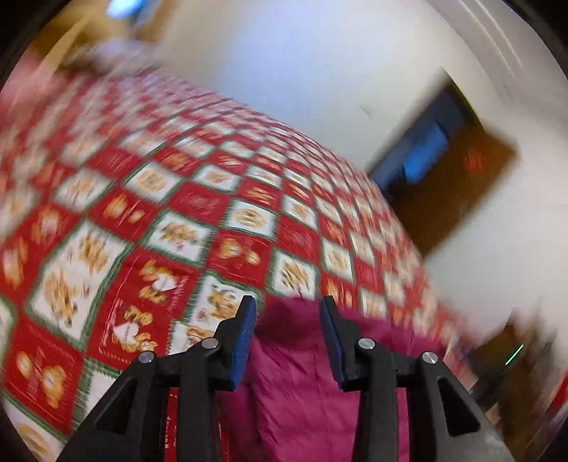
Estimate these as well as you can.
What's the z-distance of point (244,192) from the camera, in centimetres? 43.3 centimetres
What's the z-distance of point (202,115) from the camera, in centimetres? 63.0 centimetres
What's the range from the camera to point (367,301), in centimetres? 41.5 centimetres
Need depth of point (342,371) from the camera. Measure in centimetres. 6.5 centimetres
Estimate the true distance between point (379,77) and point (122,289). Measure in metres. 2.382 metres
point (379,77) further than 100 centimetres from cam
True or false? True
